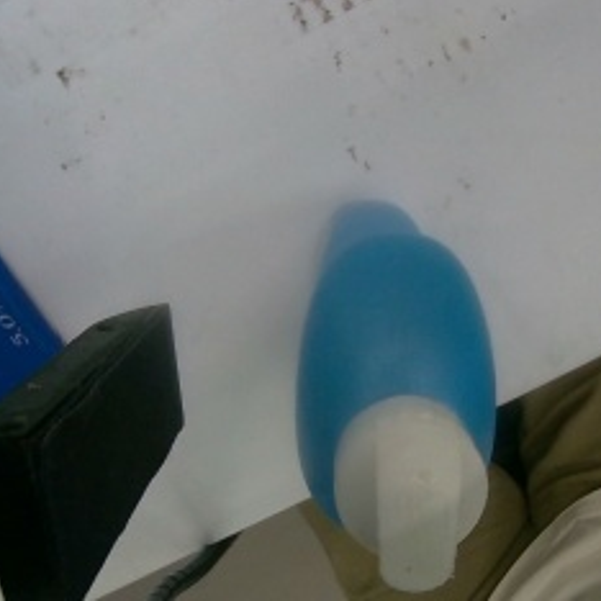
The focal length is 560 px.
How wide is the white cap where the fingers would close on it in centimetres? about 3.1 centimeters
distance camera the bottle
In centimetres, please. about 13.0 centimeters
